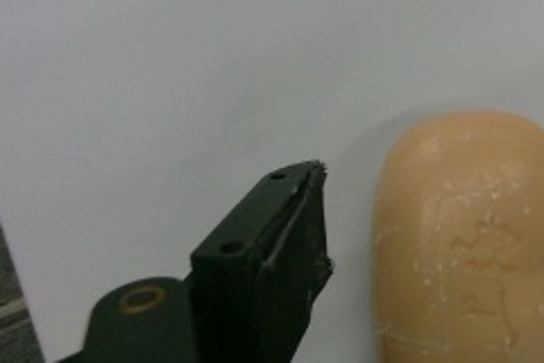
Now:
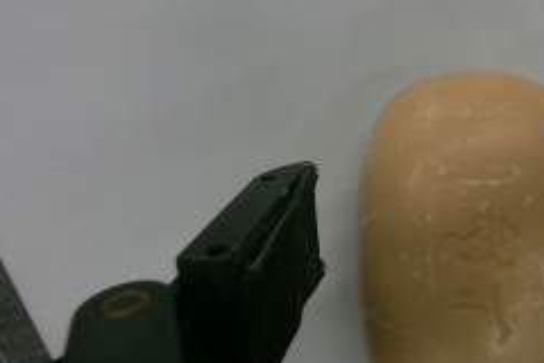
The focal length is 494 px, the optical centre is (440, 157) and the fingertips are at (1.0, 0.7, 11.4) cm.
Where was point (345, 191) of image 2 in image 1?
[359, 223]
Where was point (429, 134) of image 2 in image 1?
[435, 155]
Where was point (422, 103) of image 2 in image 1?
[428, 132]
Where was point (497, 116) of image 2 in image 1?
[494, 139]
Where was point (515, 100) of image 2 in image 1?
[508, 128]
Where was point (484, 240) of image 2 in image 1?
[488, 247]
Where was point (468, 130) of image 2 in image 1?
[468, 150]
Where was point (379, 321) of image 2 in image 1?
[392, 333]
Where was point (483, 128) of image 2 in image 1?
[483, 148]
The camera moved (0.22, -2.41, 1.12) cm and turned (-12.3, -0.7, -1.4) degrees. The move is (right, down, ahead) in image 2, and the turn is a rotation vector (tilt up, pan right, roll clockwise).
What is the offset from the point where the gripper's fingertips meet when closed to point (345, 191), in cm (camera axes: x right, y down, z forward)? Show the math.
Same point in image 1: (359, 223)
Lens distortion: small
With the camera's turn undone = (359, 223) rotated by (12.3, 0.7, 1.4) degrees = (365, 115)
Parallax in y = 115 - 191 = -76 px
Pixels from centre = 115 - 157 = -42 px
Depth = (focal length * move down - pixels from centre * move ahead) / parallax = (494 * (-2.41) - (-42) * 1.12) / (-76) = (-1190.54 - (-47.04)) / (-76) = -1143.5 / (-76) = 15.0 cm
Right of the camera = (x - centre x) * depth / focal length = (345 - 440) * 15.0 / 494 = -2.9 cm
Down from the camera = (y - centre y) * depth / focal length = (191 - 157) * 15.0 / 494 = 1.0 cm
Offset = (right, down, depth) - fingertips = (-2.9, 1.0, 15.0) - (1.0, 0.7, 11.4) = (-3.9, 0.3, 3.6) cm
Between the fingers? no
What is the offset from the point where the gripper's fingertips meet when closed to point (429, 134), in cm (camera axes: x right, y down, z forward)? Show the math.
Same point in image 1: (435, 155)
Lens distortion: small
With the camera's turn undone = (435, 155) rotated by (12.3, 0.7, 1.4) degrees = (442, 47)
Parallax in y = 47 - 134 = -87 px
Pixels from centre = 47 - 157 = -110 px
Depth = (focal length * move down - pixels from centre * move ahead) / parallax = (494 * (-2.41) - (-110) * 1.12) / (-87) = (-1190.54 - (-123.2)) / (-87) = -1067.34 / (-87) = 12.3 cm
Right of the camera = (x - centre x) * depth / focal length = (429 - 440) * 12.3 / 494 = -0.3 cm
Down from the camera = (y - centre y) * depth / focal length = (134 - 157) * 12.3 / 494 = -0.6 cm
Offset = (right, down, depth) - fingertips = (-0.3, -0.6, 12.3) - (1.0, 0.7, 11.4) = (-1.3, -1.3, 0.9) cm
Between the fingers? maybe
